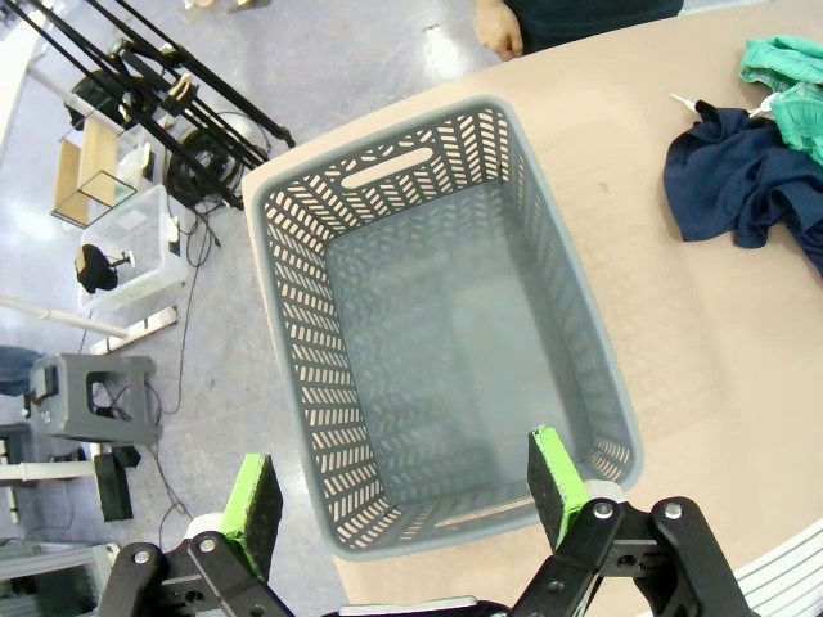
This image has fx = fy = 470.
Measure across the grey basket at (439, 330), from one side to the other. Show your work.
True span ≈ 22.1 cm
Opposite edges: (287, 382), (586, 283)
Span in the image = √((586 - 287)² + (382 - 283)²) = 315 px
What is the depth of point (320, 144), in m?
0.509
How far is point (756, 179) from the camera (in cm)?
34.4
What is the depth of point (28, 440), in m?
1.792
